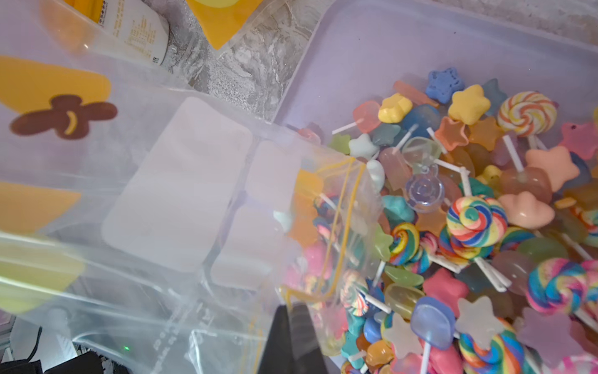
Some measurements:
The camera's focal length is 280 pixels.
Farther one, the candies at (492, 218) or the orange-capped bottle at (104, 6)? the orange-capped bottle
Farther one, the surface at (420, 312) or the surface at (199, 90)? the surface at (199, 90)
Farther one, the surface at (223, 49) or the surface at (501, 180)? the surface at (223, 49)
